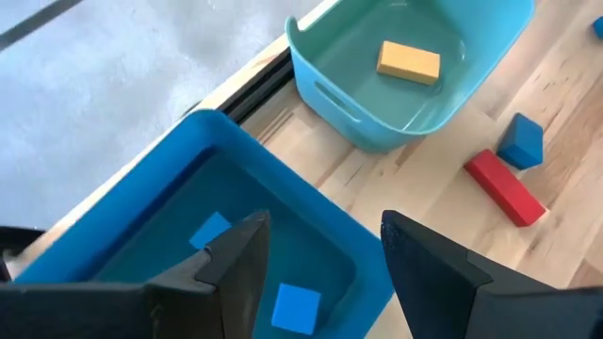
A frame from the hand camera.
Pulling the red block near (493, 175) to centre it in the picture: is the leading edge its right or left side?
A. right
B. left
B.

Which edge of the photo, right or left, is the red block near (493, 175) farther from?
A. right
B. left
B.

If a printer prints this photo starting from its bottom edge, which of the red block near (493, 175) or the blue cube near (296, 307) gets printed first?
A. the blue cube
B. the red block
A.

